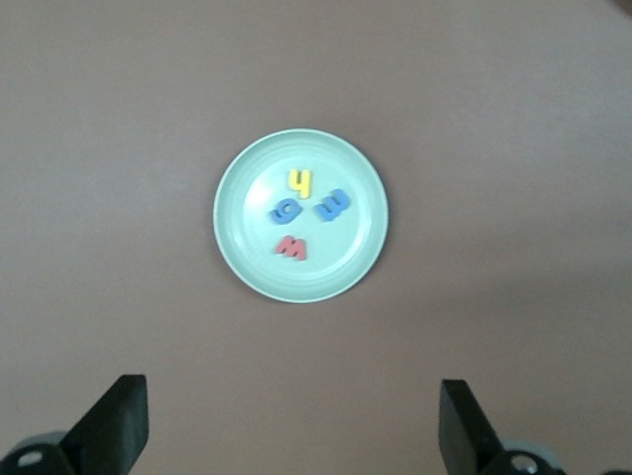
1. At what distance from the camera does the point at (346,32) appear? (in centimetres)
It's about 58.2 centimetres away.
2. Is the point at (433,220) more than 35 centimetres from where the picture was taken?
yes
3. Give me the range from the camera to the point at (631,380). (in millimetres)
Roughly 615 millimetres from the viewpoint.
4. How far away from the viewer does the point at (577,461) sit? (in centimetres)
It's about 62.2 centimetres away.
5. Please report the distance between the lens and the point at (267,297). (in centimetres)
Around 60.5 centimetres.
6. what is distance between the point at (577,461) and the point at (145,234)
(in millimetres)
Looks like 603 millimetres.
